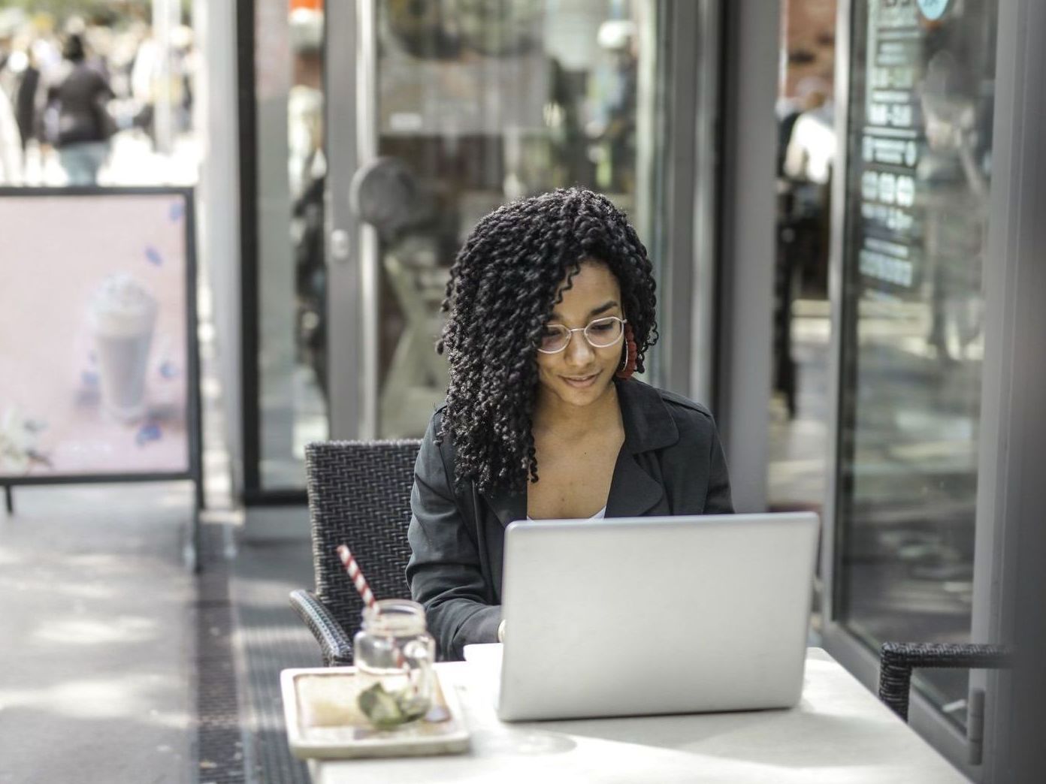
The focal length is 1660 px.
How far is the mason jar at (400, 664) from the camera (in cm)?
198.1
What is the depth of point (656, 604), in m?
1.96
